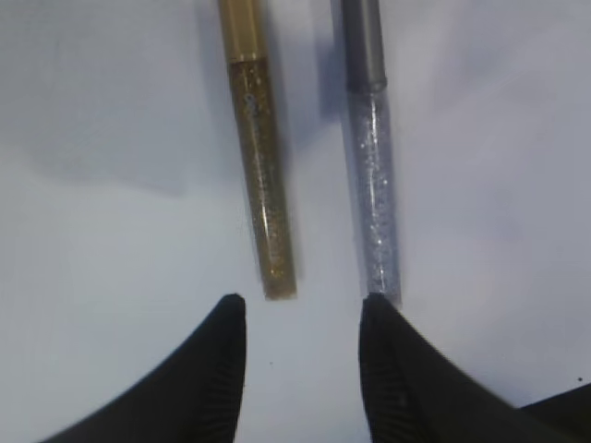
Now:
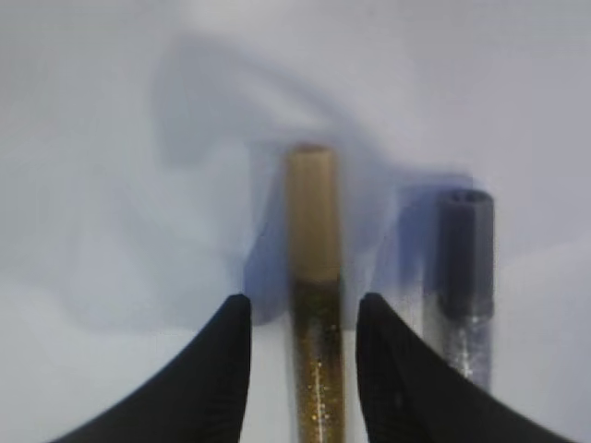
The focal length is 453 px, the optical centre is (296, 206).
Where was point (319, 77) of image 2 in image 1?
out of view
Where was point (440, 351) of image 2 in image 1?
[352, 127]
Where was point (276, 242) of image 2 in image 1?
[217, 39]
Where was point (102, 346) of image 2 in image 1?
[88, 138]
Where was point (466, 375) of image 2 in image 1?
[371, 142]
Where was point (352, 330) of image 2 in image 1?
[284, 117]
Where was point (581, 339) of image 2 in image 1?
[464, 119]
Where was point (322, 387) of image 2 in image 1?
[261, 155]
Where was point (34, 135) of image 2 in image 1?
out of view
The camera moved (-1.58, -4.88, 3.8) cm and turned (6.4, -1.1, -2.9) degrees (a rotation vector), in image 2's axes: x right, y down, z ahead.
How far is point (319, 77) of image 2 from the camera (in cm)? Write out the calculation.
Same point in image 1: out of view, so can't triangulate
Depth ~ 10.6 cm
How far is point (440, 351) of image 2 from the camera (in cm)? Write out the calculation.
Same point in image 1: (352, 127)
Lens distortion: small
Without the rotation = (352, 127) rotated by (-6.4, 1.1, 2.9) degrees = (363, 181)
Parallax in y = 181 - 351 = -170 px
Pixels from centre = 181 - 206 = -25 px
Depth = (focal length * move down - pixels from centre * move ahead) / parallax = (453 * (-4.88) - (-25) * 3.8) / (-170) = (-2210.64 - (-95)) / (-170) = -2115.64 / (-170) = 12.4 cm
